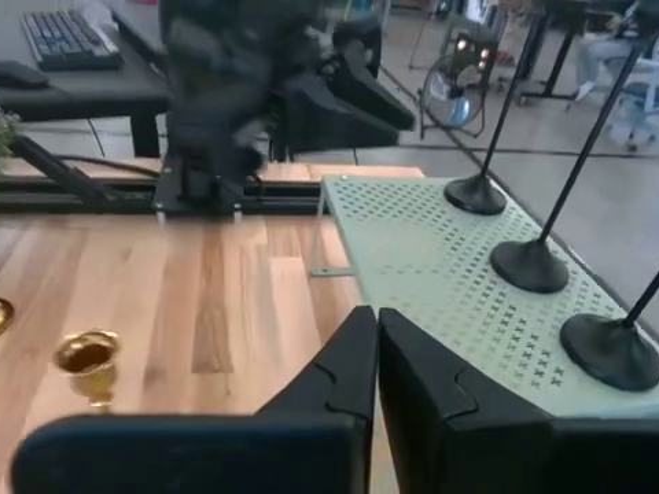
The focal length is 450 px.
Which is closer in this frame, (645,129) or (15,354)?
(15,354)

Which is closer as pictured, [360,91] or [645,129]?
[360,91]

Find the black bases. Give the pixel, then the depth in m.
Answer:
[533,264], 0.380 m

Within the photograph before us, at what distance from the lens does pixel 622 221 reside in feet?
8.74

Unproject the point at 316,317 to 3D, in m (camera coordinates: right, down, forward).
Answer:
(-0.015, 0.080, 0.508)

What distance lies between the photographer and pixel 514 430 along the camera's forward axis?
4.2cm

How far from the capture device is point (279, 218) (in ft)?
2.19

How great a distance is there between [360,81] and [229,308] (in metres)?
0.30

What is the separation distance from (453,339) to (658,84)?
14.186 feet

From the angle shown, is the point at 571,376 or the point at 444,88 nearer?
the point at 571,376

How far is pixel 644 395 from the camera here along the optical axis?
0.964 ft

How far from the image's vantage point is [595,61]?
429.4 cm

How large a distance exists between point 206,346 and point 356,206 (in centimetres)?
20.8

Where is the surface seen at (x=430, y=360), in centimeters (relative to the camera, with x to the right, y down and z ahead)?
(1.7, 1.9, 7.6)

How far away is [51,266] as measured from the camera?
0.52m

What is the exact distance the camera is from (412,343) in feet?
0.27

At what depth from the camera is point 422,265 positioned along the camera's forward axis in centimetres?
38.3

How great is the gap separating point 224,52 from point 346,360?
0.30 metres
